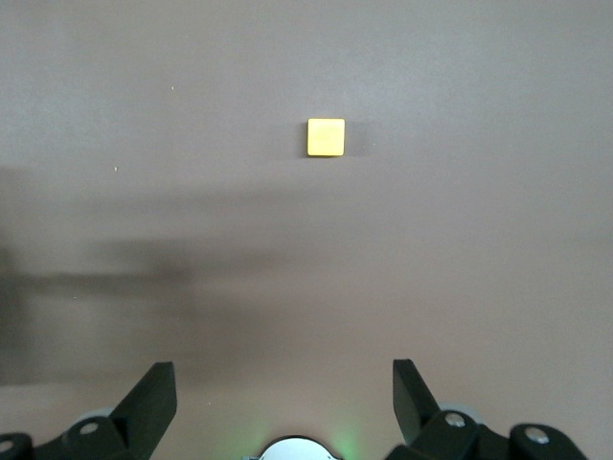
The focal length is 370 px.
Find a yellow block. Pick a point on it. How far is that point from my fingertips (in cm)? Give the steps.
Where the fingertips would meet: pixel (284, 366), depth ≈ 16.4 cm
Yellow block: pixel (327, 131), depth ≈ 51.9 cm
Forward = object depth − fingertip depth = 51.9 − 16.4 = 35.5 cm
Right of the fingertips ≈ 3.6 cm
Down from the fingertips ≈ -19.9 cm
Distance = √(forward² + right² + down²) = √(35.5² + 3.6² + (-19.9)²) = 40.9 cm
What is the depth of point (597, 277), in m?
0.609
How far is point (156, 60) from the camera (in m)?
0.541
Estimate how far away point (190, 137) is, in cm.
56.7
